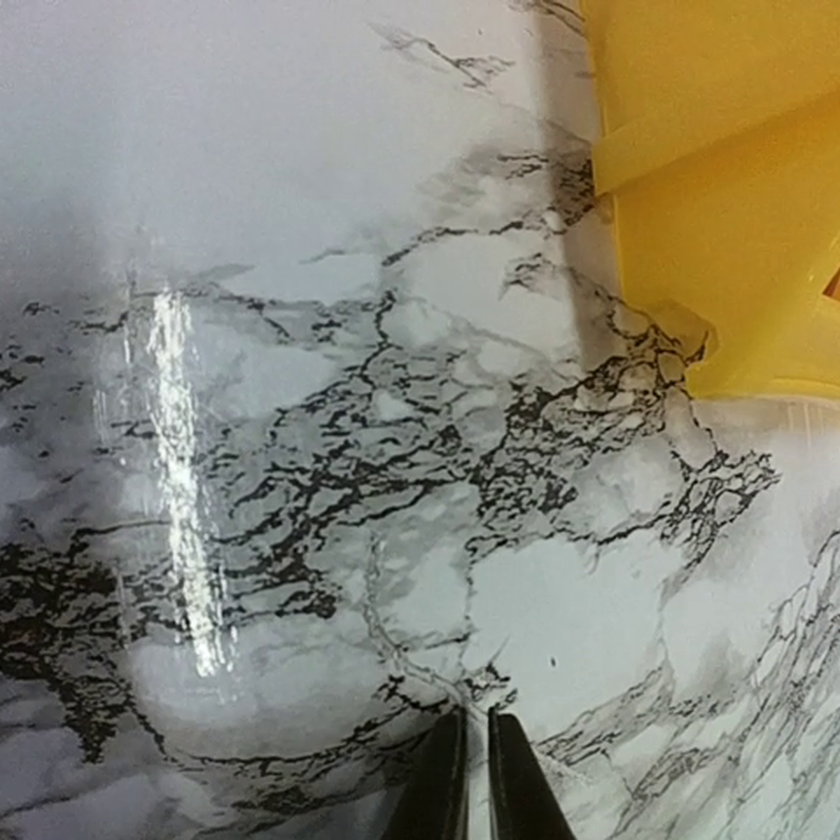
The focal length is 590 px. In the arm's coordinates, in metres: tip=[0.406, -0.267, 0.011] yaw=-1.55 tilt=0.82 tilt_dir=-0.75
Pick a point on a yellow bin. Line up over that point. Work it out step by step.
Yellow bin: at (783, 174)
Where the gripper would land: (460, 730)
Error right in the image ≈ 0.037 m
Error up in the image ≈ 0.098 m
Image right, in the arm's axes = (cos(yaw), sin(yaw)) = (cos(-1.55), sin(-1.55)) = (0.021, -1.000)
Image up, in the arm's axes = (-sin(yaw), cos(yaw)) = (1.000, 0.021)
Move = error right * image right + error up * image up = 0.037 * (0.021, -1.000) + 0.098 * (1.000, 0.021) = (0.099, -0.035) m
Goal = tip + move = (0.406, -0.267) + (0.099, -0.035) = (0.505, -0.302) m
Length of the move = sqrt(0.099^2 + (-0.035)^2) = 0.105 m
Lined up before moving (within 0.02 m)? 0.105 >= 0.02, so no
